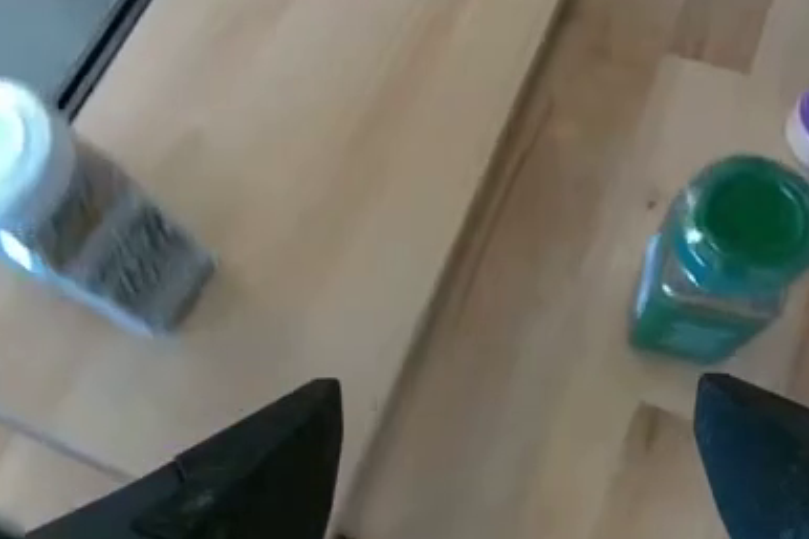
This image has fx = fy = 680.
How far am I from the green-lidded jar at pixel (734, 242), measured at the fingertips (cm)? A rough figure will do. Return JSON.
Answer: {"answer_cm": 13}
